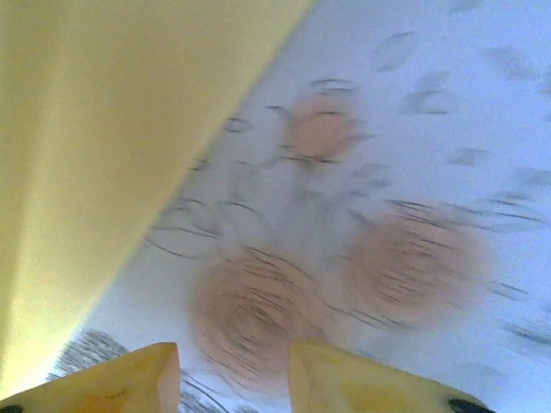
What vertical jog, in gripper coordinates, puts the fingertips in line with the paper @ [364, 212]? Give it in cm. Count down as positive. -3.1
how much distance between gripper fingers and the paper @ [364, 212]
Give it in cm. 4.6
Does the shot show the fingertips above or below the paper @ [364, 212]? below
